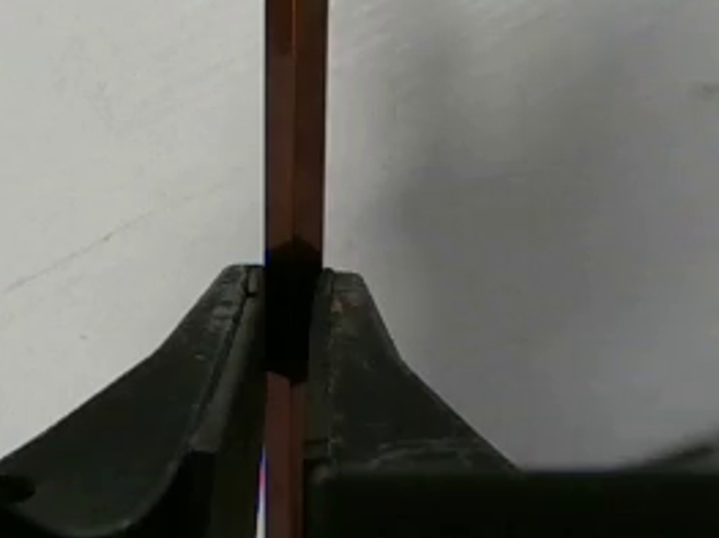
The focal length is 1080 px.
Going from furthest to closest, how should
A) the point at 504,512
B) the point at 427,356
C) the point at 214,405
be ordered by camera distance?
the point at 427,356 → the point at 214,405 → the point at 504,512

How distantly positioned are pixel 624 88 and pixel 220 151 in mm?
78

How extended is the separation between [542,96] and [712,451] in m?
0.09

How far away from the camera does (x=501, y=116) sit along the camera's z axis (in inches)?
7.97

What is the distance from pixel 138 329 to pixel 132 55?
60 millimetres

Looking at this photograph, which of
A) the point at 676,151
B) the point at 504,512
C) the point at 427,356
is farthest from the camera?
the point at 427,356

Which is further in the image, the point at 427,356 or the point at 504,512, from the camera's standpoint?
the point at 427,356

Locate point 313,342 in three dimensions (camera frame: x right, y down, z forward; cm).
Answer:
(-0.5, 0.8, 11.5)

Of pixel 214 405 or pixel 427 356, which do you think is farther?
pixel 427 356

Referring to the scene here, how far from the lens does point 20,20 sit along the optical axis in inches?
7.97

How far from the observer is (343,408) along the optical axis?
0.10 meters

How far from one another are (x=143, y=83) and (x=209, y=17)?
0.062 ft

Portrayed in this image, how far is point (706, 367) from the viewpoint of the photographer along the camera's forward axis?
221 mm

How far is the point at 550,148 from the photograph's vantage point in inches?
8.05

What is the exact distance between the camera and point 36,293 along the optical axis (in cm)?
22.8

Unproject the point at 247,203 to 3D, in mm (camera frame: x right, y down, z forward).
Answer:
(-23, -13, 215)

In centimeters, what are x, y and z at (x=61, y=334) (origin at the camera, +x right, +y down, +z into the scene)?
(-6.4, 1.4, 23.2)

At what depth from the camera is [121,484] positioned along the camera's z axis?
0.08 m

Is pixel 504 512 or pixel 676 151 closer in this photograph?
pixel 504 512

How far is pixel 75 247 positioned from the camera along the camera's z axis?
223mm

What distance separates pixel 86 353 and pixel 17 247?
2.8 cm

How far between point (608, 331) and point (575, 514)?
0.626ft

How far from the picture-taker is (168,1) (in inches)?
7.80
